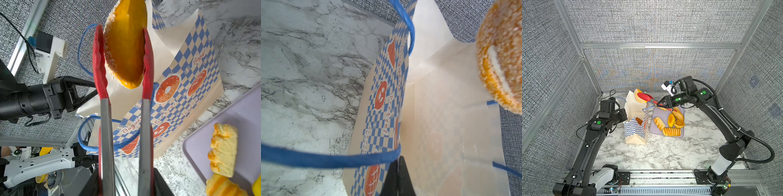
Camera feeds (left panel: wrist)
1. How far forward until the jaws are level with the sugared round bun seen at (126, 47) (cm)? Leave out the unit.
5.7
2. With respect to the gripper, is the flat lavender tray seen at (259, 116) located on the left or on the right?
right
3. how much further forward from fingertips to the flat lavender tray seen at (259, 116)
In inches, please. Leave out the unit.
7.1
